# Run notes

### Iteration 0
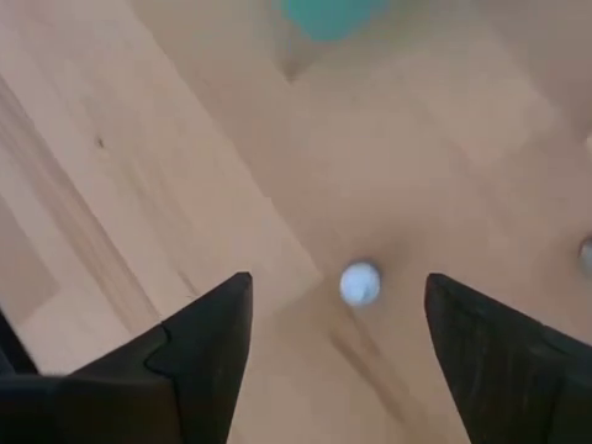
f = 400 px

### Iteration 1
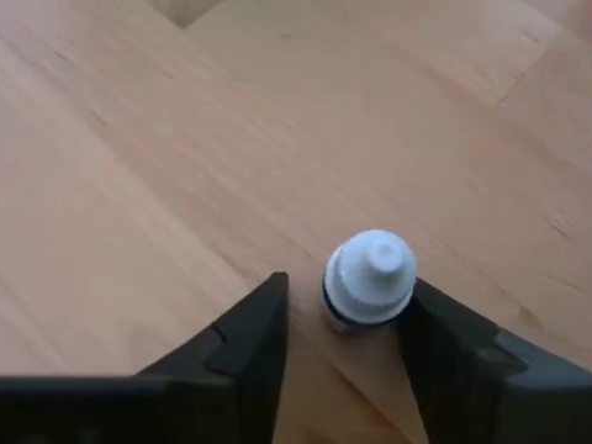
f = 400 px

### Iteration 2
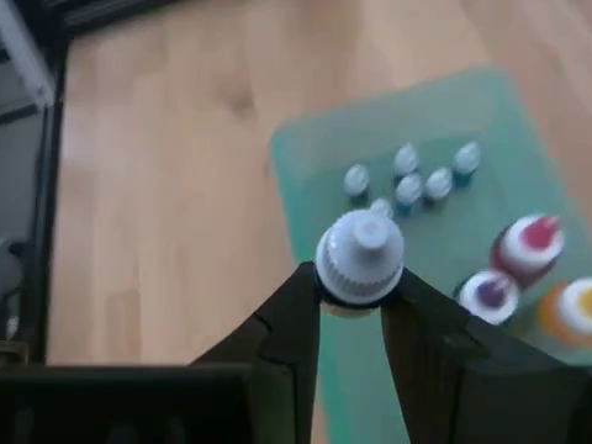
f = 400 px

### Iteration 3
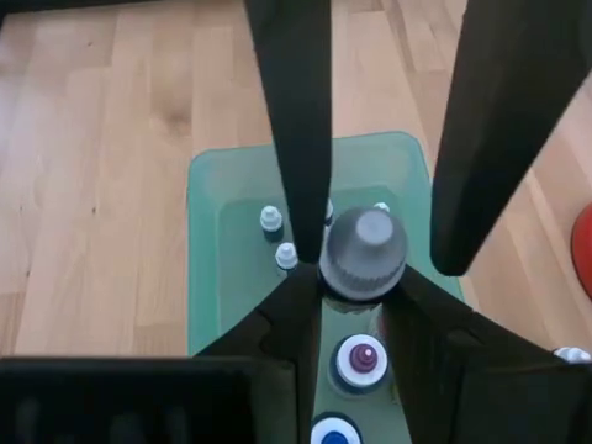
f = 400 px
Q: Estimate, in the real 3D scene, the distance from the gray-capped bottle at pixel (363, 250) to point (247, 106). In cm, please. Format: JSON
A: {"value_cm": 38.4}
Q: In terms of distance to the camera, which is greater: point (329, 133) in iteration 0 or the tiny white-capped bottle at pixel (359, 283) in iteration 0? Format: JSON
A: {"value": "point (329, 133) in iteration 0"}
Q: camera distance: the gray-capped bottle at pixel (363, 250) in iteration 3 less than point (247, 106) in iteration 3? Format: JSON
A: {"value": true}
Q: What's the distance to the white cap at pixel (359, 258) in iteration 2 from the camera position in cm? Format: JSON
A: {"value_cm": 7.4}
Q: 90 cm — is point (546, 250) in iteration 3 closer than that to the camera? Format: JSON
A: {"value": true}
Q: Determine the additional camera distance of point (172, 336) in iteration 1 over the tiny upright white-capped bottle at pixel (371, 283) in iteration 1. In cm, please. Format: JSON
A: {"value_cm": 3.0}
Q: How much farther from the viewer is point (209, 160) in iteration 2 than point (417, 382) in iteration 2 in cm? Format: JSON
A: {"value_cm": 33.3}
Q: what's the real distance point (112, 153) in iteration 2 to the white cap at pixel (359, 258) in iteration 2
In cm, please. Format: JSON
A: {"value_cm": 43.5}
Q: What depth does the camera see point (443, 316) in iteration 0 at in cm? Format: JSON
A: {"value_cm": 9.9}
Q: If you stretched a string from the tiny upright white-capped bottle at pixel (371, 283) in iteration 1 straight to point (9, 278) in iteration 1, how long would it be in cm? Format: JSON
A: {"value_cm": 9.7}
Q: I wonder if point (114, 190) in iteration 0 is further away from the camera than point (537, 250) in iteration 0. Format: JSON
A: {"value": true}
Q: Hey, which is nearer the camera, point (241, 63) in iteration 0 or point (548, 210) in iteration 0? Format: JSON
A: {"value": "point (548, 210) in iteration 0"}
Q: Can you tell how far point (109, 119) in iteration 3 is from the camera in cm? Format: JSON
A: {"value_cm": 43.1}
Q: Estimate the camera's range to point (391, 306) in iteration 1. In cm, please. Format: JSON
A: {"value_cm": 7.7}
